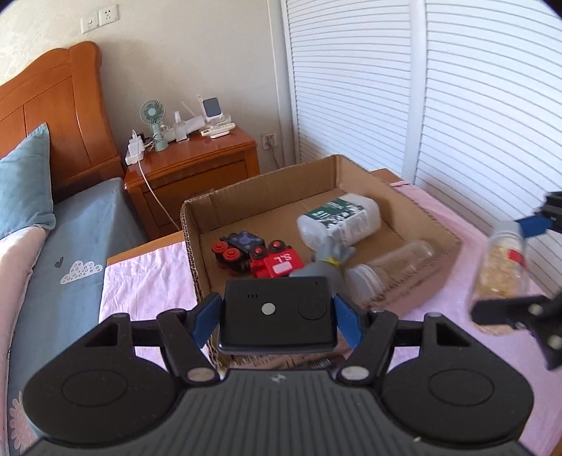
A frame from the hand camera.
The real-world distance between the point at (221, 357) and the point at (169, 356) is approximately 4.4 inches.
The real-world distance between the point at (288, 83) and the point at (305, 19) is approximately 14.7 inches.
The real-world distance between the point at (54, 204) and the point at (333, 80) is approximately 47.5 inches.
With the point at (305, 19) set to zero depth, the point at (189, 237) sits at -19.9 inches.
